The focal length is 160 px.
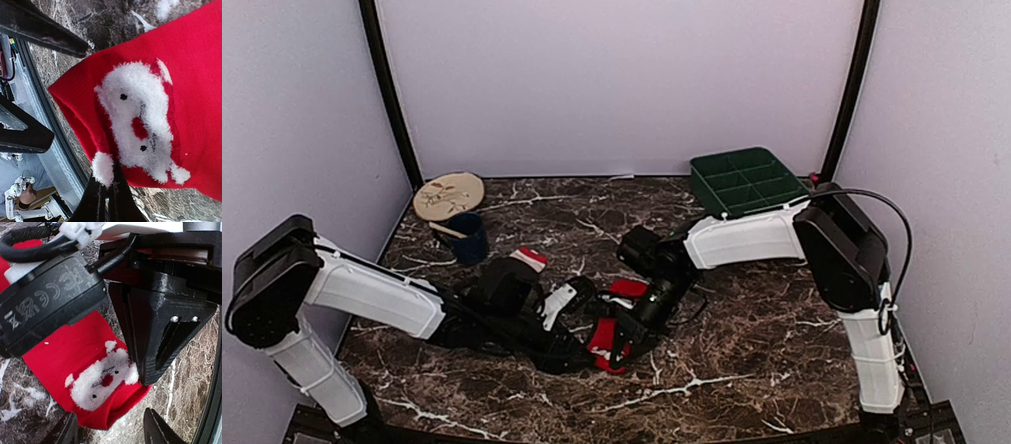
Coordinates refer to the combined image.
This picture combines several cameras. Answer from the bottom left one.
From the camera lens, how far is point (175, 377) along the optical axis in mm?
175

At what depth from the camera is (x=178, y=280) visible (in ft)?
0.217

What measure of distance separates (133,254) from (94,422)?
107 millimetres

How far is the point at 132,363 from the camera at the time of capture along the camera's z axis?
0.368 ft

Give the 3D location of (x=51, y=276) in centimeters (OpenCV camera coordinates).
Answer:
(-2.0, -1.9, 4.8)

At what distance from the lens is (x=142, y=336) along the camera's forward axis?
0.283 feet

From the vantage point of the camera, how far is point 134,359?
11.0 cm

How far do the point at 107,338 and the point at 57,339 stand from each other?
0.141 feet

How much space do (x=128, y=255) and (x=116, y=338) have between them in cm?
8.2

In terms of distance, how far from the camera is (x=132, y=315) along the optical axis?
8.6 centimetres

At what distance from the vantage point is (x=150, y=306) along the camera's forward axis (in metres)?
0.069

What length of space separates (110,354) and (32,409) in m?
0.080

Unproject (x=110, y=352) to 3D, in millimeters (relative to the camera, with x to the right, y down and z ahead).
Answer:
(0, 17, 138)

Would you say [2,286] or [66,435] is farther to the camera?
[2,286]

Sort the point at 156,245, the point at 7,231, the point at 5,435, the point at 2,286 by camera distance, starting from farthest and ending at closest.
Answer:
1. the point at 7,231
2. the point at 2,286
3. the point at 5,435
4. the point at 156,245

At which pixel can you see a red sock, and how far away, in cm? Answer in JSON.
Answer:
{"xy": [69, 351], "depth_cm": 12.6}

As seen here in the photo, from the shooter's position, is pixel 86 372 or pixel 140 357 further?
pixel 86 372

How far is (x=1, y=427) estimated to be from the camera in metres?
0.090
